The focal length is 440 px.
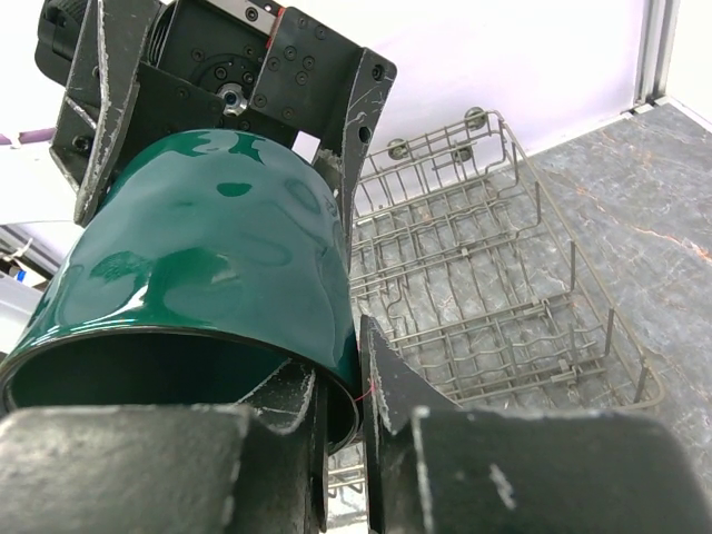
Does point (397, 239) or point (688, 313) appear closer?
point (688, 313)

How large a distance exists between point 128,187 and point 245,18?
12.3cm

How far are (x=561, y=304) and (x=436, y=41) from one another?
15.03 inches

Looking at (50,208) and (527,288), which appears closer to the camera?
(50,208)

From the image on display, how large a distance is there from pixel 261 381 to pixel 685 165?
2.039 ft

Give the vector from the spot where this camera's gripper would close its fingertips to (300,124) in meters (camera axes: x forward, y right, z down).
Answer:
(0.070, -0.025, -0.093)

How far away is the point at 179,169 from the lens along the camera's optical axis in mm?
120

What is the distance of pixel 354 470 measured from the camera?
46.3cm

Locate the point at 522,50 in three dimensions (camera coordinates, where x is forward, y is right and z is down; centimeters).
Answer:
(61.2, 23.9, -30.9)

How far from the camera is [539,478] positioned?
1.22 inches

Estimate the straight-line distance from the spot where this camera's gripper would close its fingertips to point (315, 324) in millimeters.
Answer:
47

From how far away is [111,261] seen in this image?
0.096 metres

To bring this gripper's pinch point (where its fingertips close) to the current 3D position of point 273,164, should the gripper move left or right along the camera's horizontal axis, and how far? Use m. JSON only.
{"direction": "left", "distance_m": 0.023}

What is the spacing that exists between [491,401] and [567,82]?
0.502m

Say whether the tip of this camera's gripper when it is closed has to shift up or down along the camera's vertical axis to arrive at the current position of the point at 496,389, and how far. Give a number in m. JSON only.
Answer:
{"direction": "down", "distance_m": 0.110}

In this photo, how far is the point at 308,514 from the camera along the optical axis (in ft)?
0.211

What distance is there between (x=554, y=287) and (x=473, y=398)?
166 millimetres

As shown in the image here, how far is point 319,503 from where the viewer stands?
62 mm

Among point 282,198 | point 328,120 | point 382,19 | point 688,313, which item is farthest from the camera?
point 382,19

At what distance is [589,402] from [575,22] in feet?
1.658

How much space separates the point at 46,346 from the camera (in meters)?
0.086

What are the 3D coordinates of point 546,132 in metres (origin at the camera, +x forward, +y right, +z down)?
(0.679, 0.303, -0.212)

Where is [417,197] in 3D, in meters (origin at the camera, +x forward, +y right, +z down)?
(0.692, 0.101, -0.112)

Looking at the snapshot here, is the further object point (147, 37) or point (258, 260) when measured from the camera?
point (147, 37)

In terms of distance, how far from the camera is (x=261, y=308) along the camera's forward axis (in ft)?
0.308

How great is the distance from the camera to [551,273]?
1.720ft

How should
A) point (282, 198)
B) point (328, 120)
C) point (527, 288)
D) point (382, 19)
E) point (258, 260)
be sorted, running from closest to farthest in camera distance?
point (258, 260) < point (282, 198) < point (328, 120) < point (527, 288) < point (382, 19)
